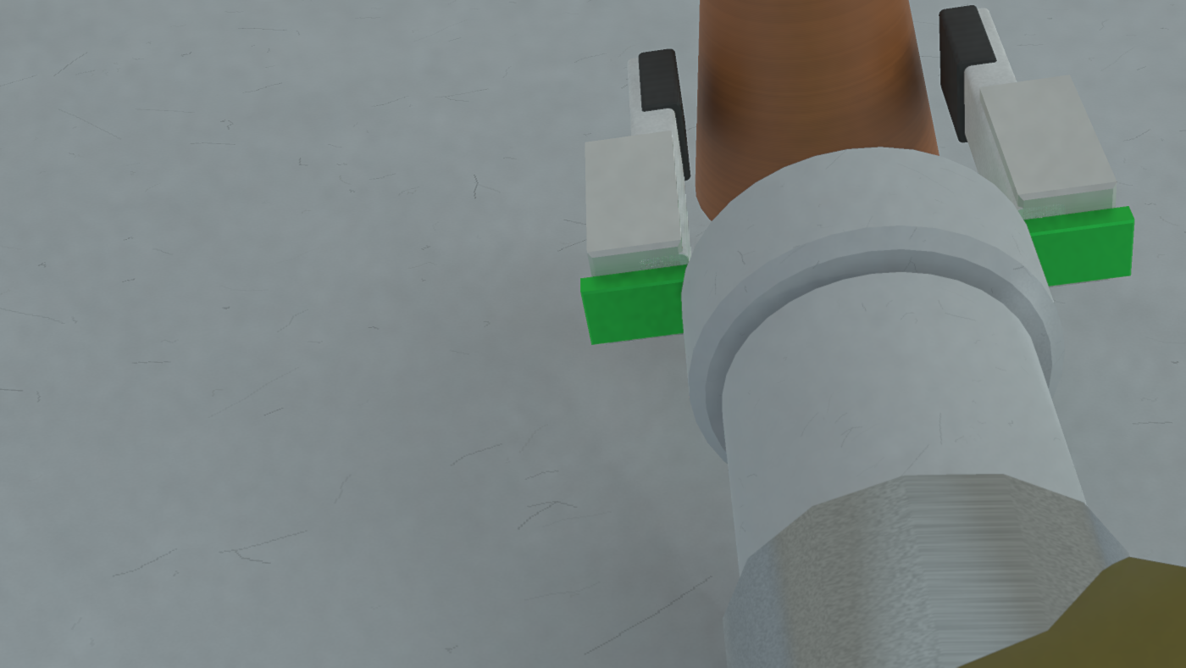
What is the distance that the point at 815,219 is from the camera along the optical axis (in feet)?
1.077

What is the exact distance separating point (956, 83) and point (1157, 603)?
196mm

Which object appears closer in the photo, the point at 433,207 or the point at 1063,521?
the point at 1063,521

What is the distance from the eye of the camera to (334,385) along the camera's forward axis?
0.467m

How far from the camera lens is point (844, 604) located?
0.856 feet

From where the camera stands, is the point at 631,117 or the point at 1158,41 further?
the point at 1158,41

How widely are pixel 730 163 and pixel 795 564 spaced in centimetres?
18.5

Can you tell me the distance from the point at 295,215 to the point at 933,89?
0.258 meters

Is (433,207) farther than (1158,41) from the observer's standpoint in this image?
No

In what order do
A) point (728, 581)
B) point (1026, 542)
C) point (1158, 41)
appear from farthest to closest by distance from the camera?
1. point (1158, 41)
2. point (728, 581)
3. point (1026, 542)

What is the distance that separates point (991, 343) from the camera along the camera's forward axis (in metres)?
0.311

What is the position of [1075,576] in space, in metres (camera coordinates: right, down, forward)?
(0.076, 0.038, 0.263)

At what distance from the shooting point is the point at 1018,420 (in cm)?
29.5

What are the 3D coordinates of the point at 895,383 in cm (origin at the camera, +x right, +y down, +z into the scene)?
(5.4, 0.9, 29.7)

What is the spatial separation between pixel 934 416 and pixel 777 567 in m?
0.040

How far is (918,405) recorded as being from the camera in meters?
0.292

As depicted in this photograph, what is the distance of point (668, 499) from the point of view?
0.421 meters

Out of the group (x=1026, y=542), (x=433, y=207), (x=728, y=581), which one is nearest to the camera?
(x=1026, y=542)

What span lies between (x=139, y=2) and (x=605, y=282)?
1.426 feet

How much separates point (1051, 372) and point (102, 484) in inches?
9.38

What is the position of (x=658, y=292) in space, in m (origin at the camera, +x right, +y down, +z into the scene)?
(0.015, -0.009, 0.370)

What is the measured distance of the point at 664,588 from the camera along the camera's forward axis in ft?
1.284

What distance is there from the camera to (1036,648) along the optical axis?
0.799 feet
